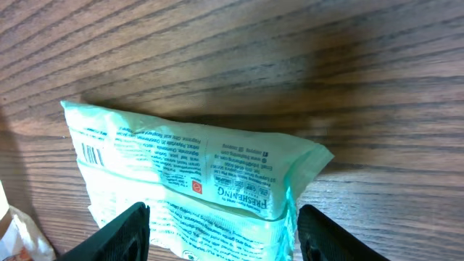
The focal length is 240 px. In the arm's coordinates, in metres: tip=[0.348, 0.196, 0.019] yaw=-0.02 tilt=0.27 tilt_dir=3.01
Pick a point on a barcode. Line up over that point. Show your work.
Barcode: pixel (92, 158)
Where the gripper would land: (229, 215)
Error right in the picture ≈ -0.077 m
Error up in the picture ≈ 0.007 m
Picture right, in the arm's axes = (cos(yaw), sin(yaw)) = (cos(-0.02), sin(-0.02)) = (1.000, -0.020)
Picture up, in the arm's axes = (-sin(yaw), cos(yaw)) = (0.020, 1.000)
Move = error right × picture right + error up × picture up = -0.077 × (1.000, -0.020) + 0.007 × (0.020, 1.000) = (-0.077, 0.009) m
Goal = tip + move = (0.348, 0.196) + (-0.077, 0.009) = (0.271, 0.205) m
Distance to move = √((-0.077)² + 0.009²) = 0.078 m
Already lined up (within 0.02 m)? 0.078 ≥ 0.02, so no
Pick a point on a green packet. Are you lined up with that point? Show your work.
Green packet: pixel (242, 170)
Where the gripper would land: (229, 215)
Error right in the picture ≈ 0.005 m
Error up in the picture ≈ 0.022 m
Picture right, in the arm's axes = (cos(yaw), sin(yaw)) = (cos(-0.02), sin(-0.02)) = (1.000, -0.020)
Picture up, in the arm's axes = (-sin(yaw), cos(yaw)) = (0.020, 1.000)
Move = error right × picture right + error up × picture up = 0.005 × (1.000, -0.020) + 0.022 × (0.020, 1.000) = (0.005, 0.022) m
Goal = tip + move = (0.348, 0.196) + (0.005, 0.022) = (0.353, 0.218) m
Distance to move = √(0.005² + 0.022²) = 0.023 m
Lined up (within 0.02 m)? 0.023 ≥ 0.02, so no
